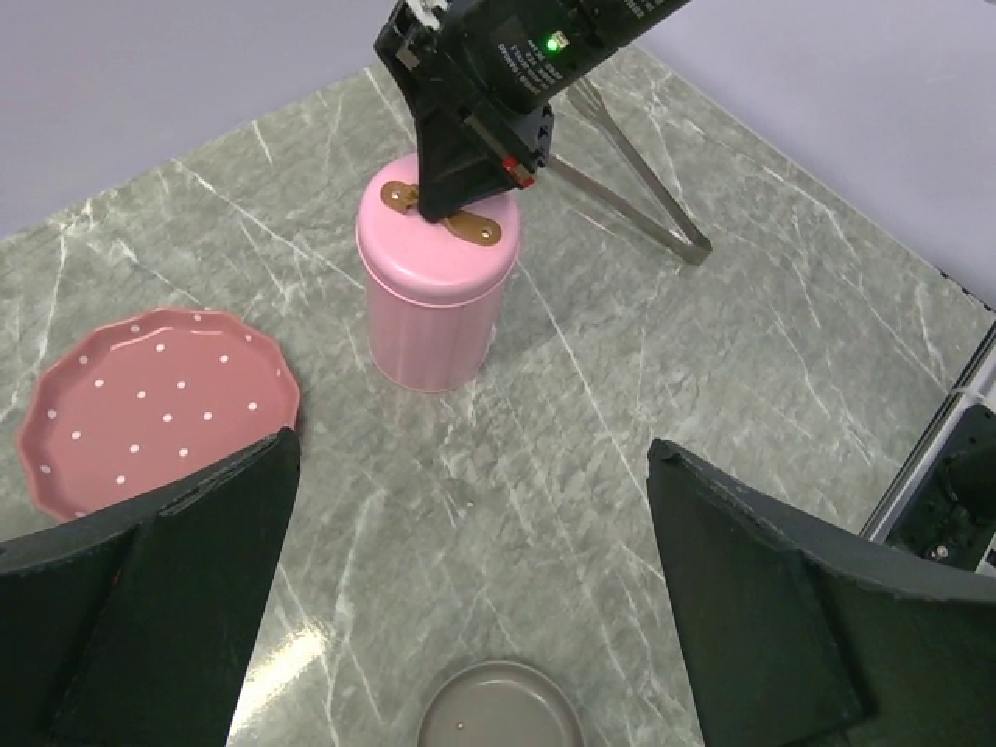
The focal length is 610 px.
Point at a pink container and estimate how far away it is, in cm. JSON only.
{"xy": [433, 284], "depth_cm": 38.8}
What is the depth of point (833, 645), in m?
0.067
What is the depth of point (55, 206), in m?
0.546
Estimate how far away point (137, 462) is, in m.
0.453
